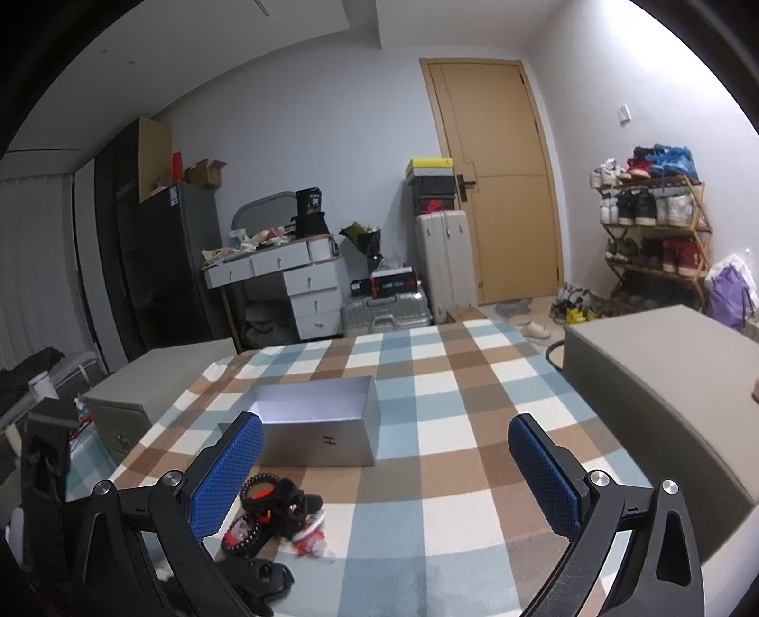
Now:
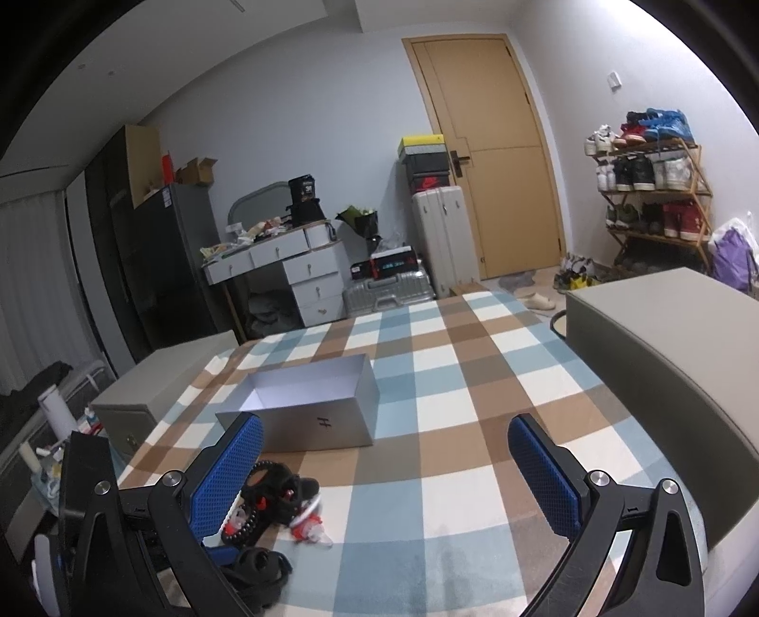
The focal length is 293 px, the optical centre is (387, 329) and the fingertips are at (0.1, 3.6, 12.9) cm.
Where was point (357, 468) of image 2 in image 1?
[359, 486]
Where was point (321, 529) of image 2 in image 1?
[325, 544]
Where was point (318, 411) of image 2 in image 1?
[323, 430]
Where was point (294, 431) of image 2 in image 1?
[296, 446]
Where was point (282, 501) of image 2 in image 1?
[288, 516]
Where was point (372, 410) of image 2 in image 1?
[375, 432]
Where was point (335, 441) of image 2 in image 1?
[337, 459]
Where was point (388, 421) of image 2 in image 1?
[389, 442]
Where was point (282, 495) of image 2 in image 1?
[287, 509]
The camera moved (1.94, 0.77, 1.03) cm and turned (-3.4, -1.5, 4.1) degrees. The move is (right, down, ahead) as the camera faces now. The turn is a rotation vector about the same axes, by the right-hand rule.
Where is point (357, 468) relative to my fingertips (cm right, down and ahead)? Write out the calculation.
Same point in image 1: (359, 486)
Lens distortion: large, but it has little effect on this depth
Corrected for the turn = (359, 486) rotated by (3.4, 1.5, -4.1) degrees = (378, 465)
Disparity in x = 378 − 357 = 21 px
Pixels from centre = 378 − 387 = -9 px
Depth = (focal length × move right − pixels from centre × move ahead) ÷ disparity = (293 × 1.94 − (-9) × 1.03) ÷ 21 = (568.42 − (-9.27)) ÷ 21 = 577.69 ÷ 21 = 27.5 cm
Right of the camera ≈ -3.1 cm
Down from the camera ≈ 14.1 cm
Offset = (right, down, depth) − fingertips = (-3.1, 14.1, 27.5) − (0.1, 3.6, 12.9) = (-3.2, 10.5, 14.6) cm
If I closed now, would that point be between the fingertips? no
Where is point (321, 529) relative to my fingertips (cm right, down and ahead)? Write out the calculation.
Same point in image 1: (325, 544)
Lens distortion: too large to triangulate
Estimated depth ≈ 19.2 cm
Right of the camera ≈ -5.3 cm
Down from the camera ≈ 16.1 cm
Offset = (right, down, depth) − fingertips = (-5.3, 16.1, 19.2) − (0.1, 3.6, 12.9) = (-5.4, 12.5, 6.3) cm
If I closed now, would that point be between the fingertips? no
